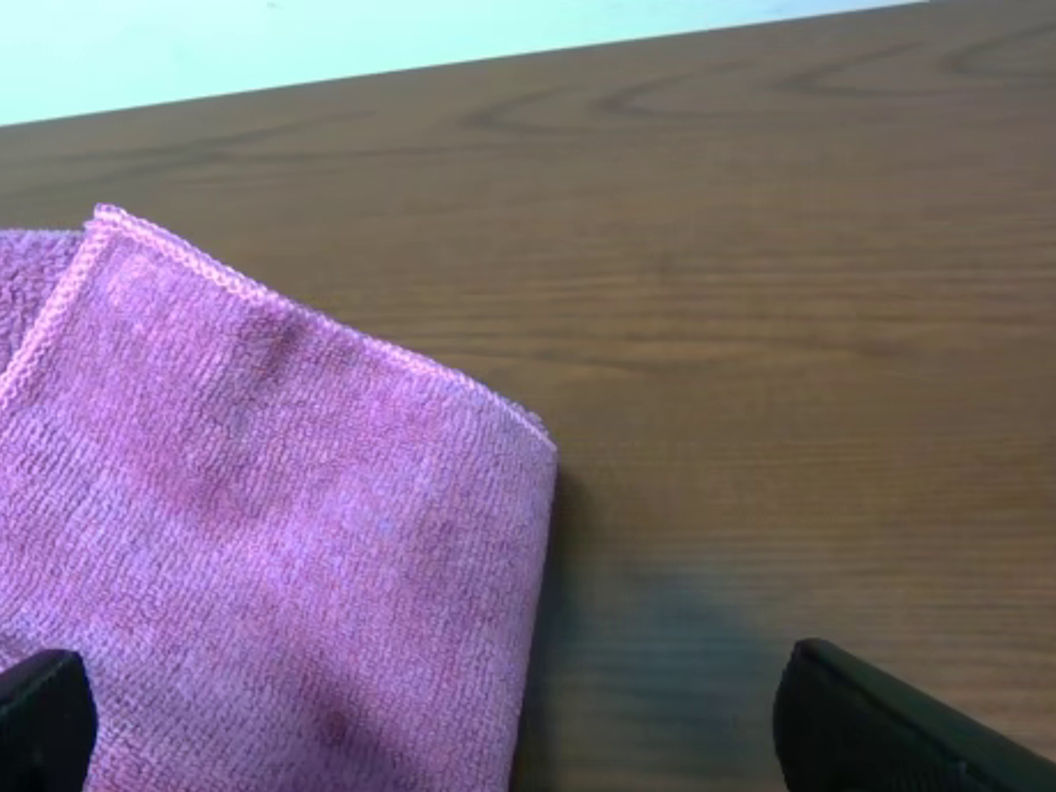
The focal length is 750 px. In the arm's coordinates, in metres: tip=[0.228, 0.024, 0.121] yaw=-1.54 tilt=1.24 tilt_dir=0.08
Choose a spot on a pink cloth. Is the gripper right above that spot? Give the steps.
Pink cloth: pixel (231, 507)
Spot straight below the gripper: below the image
Gap right in the image ≈ -0.049 m
Gap up in the image ≈ 0.064 m
Image right, in the arm's axes = (cos(yaw), sin(yaw)) = (cos(-1.54), sin(-1.54)) = (0.031, -1.000)
Image up, in the arm's axes = (-sin(yaw), cos(yaw)) = (1.000, 0.031)
Move = gap right × image right + gap up × image up = -0.049 × (0.031, -1.000) + 0.064 × (1.000, 0.031) = (0.062, 0.051) m
Goal = tip + move = (0.228, 0.024) + (0.062, 0.051) = (0.290, 0.075) m
Distance to move = √(0.062² + 0.051²) = 0.080 m
Lined up (within 0.02 m)? 0.080 ≥ 0.02, so no
